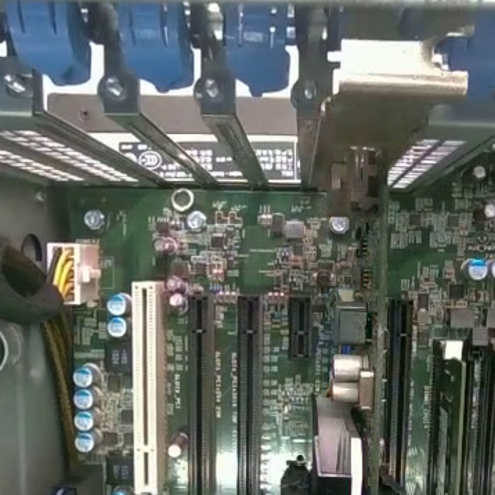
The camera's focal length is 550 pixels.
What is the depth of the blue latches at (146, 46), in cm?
10.2
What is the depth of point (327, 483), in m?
0.123
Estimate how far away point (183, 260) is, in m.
0.224
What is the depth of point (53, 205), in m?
0.219
